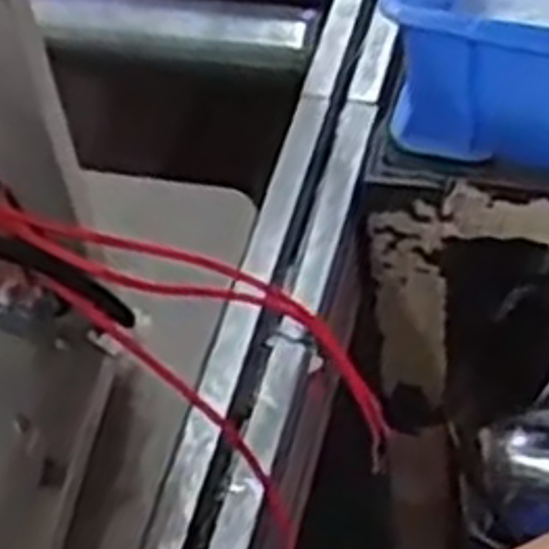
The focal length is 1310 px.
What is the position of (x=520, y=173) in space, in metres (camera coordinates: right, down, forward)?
(0.113, -0.046, 0.593)

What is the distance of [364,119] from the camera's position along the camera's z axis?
65.6 centimetres

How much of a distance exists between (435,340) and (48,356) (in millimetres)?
227

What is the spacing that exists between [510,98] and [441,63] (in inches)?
1.30

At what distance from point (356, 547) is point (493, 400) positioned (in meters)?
0.159

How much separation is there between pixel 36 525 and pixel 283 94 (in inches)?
14.22

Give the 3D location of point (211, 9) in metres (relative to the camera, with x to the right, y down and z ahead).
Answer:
(-0.035, -0.147, 0.735)

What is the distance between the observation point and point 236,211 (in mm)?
625

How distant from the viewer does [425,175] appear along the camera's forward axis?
600 millimetres

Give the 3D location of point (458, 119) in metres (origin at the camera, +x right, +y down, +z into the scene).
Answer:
(0.082, -0.069, 0.582)

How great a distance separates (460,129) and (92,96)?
0.319 m

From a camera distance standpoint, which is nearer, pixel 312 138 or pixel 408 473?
pixel 312 138

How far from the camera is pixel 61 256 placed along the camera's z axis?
44.3 cm

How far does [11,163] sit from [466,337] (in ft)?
1.512

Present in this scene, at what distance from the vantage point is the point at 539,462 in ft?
2.769

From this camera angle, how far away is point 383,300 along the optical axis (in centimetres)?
67.3

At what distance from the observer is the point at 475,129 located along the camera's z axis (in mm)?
584

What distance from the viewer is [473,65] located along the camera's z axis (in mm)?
546

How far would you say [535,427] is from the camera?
853 millimetres
